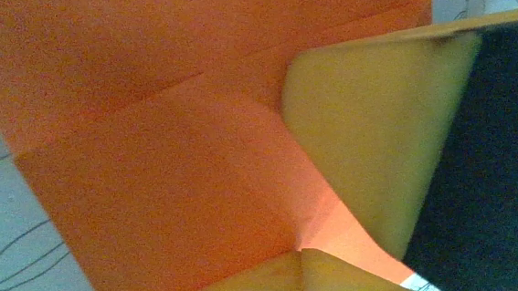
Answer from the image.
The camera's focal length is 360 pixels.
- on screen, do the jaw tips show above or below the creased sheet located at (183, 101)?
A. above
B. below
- B.
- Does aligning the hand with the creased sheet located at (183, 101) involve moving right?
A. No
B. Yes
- A.
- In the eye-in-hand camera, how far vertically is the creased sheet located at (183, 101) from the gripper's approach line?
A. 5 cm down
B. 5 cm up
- B.
